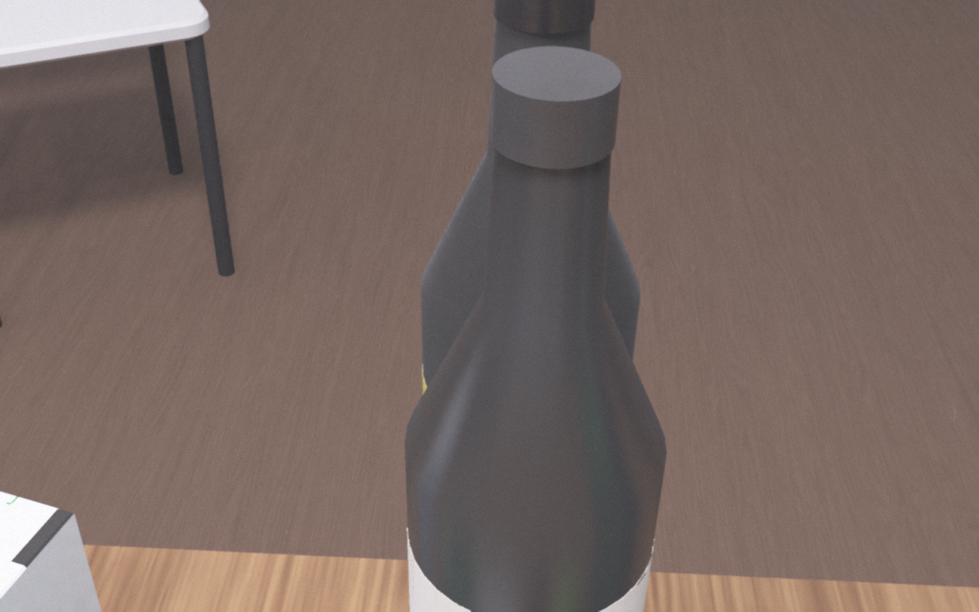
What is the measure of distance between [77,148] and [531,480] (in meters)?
2.216

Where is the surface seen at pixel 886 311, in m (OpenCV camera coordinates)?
(0.664, 0.010, 1.915)

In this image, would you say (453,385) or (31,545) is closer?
(453,385)

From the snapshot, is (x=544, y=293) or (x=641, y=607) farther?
(x=641, y=607)

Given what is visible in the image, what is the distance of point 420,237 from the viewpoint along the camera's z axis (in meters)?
2.073

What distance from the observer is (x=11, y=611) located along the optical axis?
0.367m

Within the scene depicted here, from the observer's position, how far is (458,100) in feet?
8.285

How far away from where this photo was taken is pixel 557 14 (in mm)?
324

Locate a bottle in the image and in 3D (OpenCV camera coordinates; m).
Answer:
[538, 379], at (0.013, 0.019, 0.293)

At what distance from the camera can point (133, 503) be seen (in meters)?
1.530

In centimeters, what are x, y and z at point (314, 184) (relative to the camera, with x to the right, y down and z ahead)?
(-33.8, -23.5, 221.8)

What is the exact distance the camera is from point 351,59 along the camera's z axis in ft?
8.827

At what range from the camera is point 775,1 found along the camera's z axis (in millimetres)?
3040

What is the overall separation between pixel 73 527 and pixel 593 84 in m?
0.246

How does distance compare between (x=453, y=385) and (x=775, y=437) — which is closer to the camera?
(x=453, y=385)

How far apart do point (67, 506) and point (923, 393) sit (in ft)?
4.099

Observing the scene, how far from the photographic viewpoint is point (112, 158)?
228.6 centimetres
